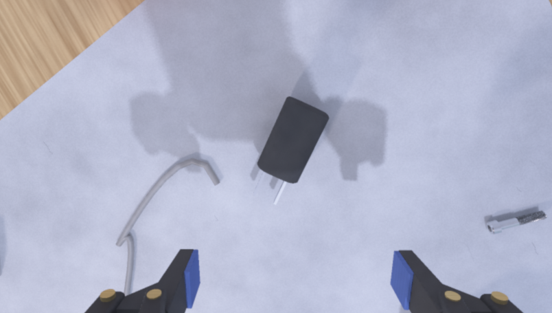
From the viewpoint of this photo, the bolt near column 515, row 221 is 19 cm away.
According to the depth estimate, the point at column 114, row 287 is 23 cm from the camera.
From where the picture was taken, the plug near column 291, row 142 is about 17 cm away.
